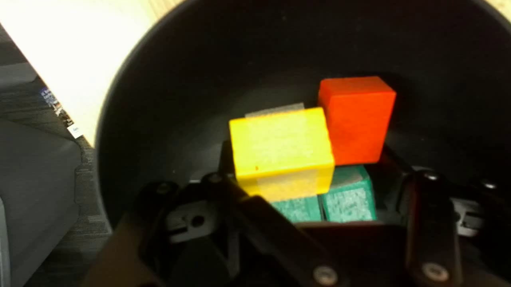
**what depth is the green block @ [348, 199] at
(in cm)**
Estimated at 14.6 cm.

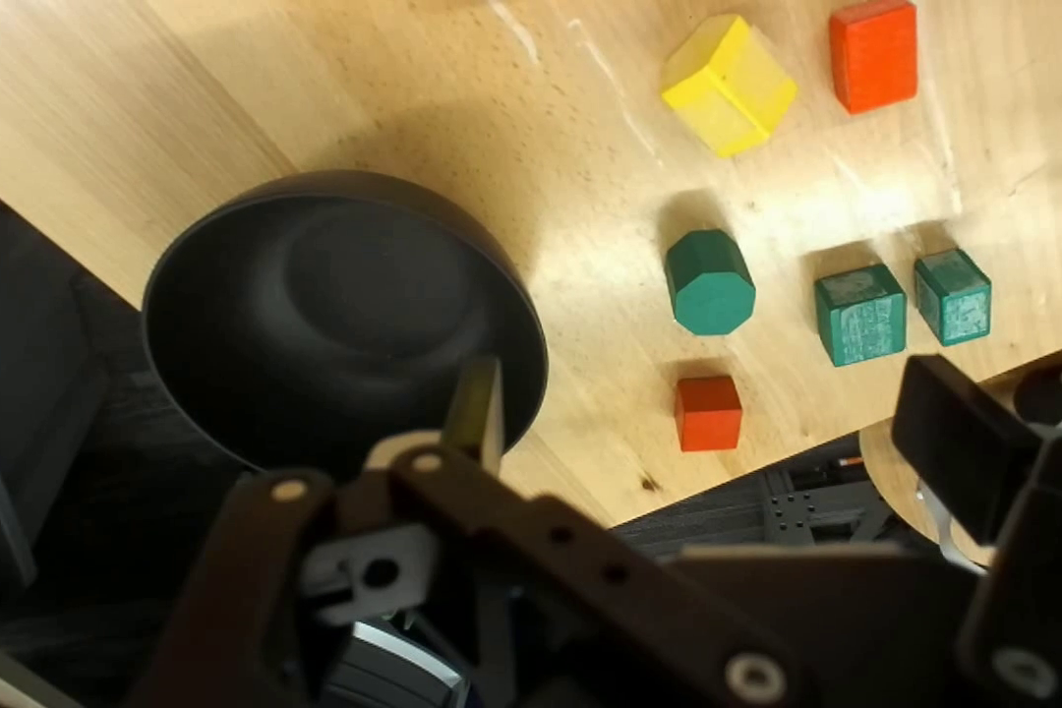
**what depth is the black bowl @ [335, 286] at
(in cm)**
Estimated at 36.0 cm.

